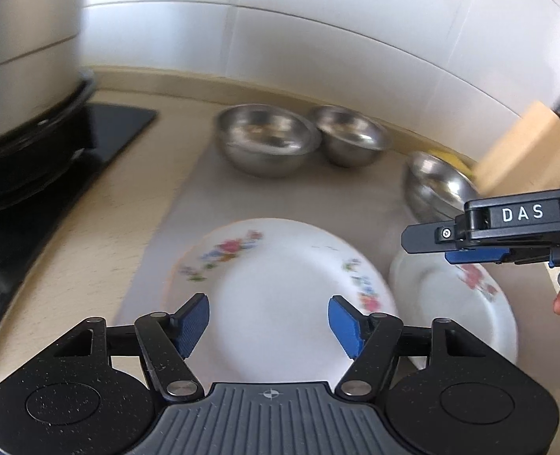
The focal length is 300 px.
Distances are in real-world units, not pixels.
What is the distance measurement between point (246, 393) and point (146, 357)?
0.032 metres

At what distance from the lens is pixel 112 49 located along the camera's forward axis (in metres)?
0.375

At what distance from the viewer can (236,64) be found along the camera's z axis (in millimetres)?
397

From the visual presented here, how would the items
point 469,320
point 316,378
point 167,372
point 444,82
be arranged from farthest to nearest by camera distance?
point 444,82, point 469,320, point 316,378, point 167,372

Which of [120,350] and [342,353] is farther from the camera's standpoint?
[342,353]

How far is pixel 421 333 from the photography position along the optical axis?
8.9 centimetres

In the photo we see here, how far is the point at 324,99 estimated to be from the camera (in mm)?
423

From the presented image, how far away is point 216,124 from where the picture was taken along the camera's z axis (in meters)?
0.292

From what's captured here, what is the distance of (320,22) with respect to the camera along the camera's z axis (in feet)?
1.101

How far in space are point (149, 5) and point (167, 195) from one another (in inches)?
12.78

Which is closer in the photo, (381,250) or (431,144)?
(381,250)

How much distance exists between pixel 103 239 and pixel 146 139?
16.4 centimetres

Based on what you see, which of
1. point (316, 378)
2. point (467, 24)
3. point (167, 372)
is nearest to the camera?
point (167, 372)

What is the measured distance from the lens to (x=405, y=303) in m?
0.237

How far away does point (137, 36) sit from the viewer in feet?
1.185

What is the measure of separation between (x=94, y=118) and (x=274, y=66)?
10.78 inches

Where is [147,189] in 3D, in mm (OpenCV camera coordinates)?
(-134, -39, 278)

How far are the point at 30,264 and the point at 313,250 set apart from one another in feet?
0.821

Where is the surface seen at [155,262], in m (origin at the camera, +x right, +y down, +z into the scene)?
(-0.101, 0.028, 0.225)

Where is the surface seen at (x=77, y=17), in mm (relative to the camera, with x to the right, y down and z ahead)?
(-192, -206, 180)

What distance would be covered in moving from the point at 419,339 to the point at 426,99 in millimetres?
425

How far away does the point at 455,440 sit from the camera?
0.038m
